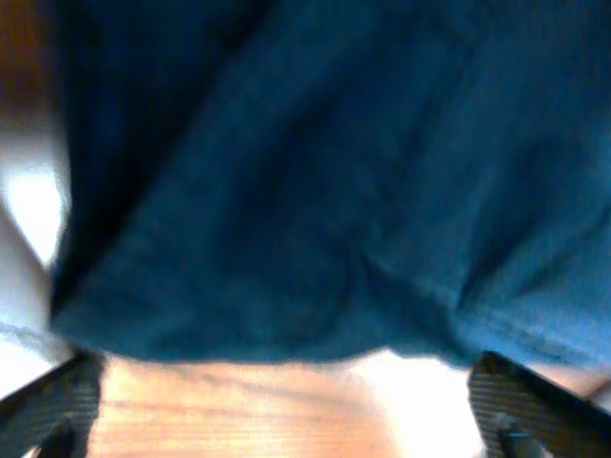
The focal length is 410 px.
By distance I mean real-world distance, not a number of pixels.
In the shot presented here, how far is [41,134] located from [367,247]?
7.7cm

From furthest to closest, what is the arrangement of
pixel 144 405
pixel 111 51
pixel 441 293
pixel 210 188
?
pixel 441 293 > pixel 144 405 > pixel 210 188 > pixel 111 51

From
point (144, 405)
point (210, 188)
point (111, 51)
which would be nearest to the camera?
point (111, 51)

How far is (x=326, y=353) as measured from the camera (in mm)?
125

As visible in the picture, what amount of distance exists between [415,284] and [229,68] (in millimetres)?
83

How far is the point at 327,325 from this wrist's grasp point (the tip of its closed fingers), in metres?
0.025

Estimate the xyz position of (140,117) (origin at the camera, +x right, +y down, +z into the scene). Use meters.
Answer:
(-0.028, -0.019, 0.068)

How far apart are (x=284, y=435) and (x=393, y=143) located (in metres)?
0.116

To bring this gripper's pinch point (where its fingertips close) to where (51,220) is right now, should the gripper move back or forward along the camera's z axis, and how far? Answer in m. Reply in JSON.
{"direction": "back", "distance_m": 0.026}

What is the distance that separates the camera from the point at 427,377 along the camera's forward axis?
0.553ft

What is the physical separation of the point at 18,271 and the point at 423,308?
109mm

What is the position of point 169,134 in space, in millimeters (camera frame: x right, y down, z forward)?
(-24, -17, 71)

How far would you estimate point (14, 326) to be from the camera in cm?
7.9

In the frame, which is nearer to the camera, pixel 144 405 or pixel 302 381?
pixel 144 405

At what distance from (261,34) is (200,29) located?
0.010 meters

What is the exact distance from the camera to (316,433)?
162 mm

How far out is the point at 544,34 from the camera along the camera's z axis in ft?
0.303

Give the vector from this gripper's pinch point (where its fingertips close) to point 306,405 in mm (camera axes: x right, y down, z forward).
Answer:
(6, 28, 49)

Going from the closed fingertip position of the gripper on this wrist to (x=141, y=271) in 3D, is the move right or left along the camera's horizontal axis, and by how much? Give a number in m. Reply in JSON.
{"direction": "left", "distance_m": 0.027}

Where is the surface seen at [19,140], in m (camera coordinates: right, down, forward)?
(-0.043, -0.013, 0.059)

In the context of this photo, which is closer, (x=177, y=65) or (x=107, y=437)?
(x=177, y=65)

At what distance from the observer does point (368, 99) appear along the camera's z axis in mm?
86

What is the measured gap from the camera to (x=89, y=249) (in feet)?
0.246

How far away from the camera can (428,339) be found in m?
0.143

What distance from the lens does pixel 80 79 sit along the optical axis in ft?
0.192

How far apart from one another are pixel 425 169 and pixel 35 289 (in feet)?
0.293

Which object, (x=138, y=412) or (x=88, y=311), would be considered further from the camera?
(x=138, y=412)
